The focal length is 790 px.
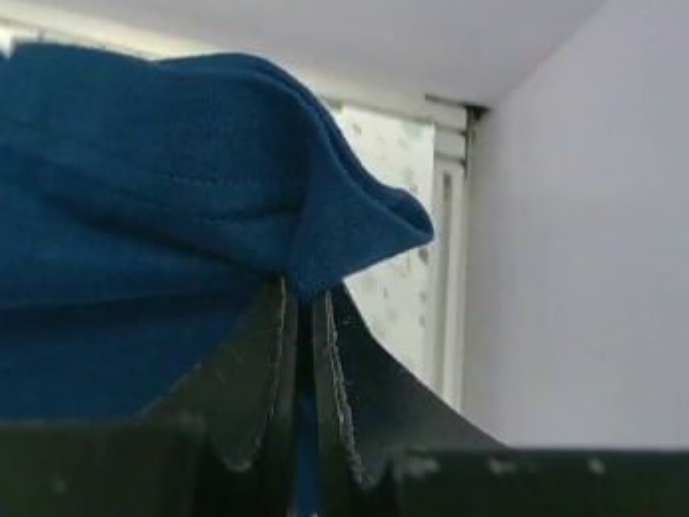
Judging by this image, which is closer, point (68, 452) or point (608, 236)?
point (68, 452)

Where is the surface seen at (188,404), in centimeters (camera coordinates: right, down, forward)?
(-1.7, 1.6, 8.7)

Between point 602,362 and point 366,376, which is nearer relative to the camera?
point 366,376

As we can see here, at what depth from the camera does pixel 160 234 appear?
5.58 inches

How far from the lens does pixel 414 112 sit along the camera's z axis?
714 mm

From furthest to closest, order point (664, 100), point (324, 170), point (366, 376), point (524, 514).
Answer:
point (664, 100), point (324, 170), point (366, 376), point (524, 514)

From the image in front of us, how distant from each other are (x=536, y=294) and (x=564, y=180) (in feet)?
0.286

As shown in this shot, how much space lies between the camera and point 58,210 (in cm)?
14.4

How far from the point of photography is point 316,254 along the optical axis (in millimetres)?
134

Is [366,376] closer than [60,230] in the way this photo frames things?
Yes

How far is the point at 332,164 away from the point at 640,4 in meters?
0.473

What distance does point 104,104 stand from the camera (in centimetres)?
14.5

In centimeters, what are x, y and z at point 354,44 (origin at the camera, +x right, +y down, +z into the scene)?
(0.8, -18.1, 65.5)

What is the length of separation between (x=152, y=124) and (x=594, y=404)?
425 mm

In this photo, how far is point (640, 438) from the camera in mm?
458

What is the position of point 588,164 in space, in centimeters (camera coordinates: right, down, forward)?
(17.2, -6.7, 55.9)

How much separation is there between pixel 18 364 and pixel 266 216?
0.180 ft

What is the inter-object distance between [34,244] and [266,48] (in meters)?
0.560

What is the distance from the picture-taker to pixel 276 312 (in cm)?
12.1

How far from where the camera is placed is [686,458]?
3.5 centimetres

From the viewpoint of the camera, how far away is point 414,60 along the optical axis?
26.39 inches

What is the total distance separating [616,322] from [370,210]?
40.1 cm

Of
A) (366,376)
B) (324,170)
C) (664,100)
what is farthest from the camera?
(664,100)
